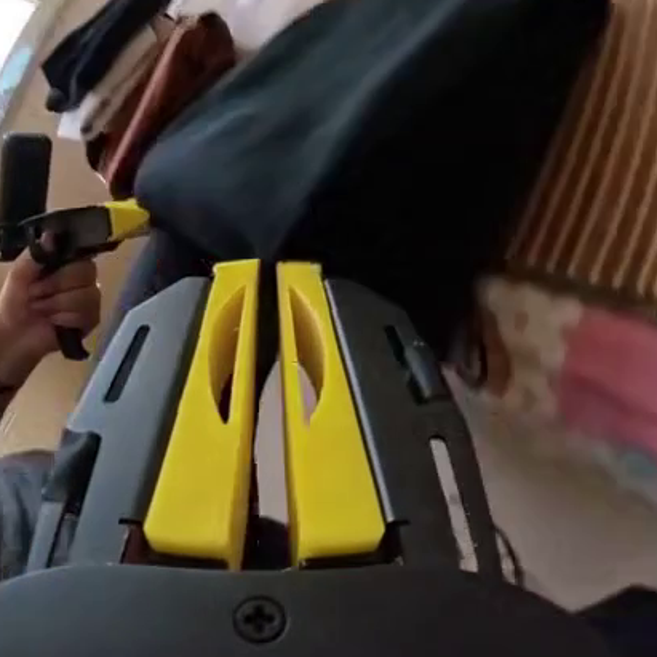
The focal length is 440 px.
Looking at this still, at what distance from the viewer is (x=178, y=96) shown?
0.60 meters

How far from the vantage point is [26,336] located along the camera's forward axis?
0.36 metres

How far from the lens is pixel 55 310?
0.35 meters

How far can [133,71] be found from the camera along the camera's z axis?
78.5 cm

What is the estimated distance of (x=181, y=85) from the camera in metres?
0.59

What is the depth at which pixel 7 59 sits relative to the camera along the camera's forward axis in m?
1.23
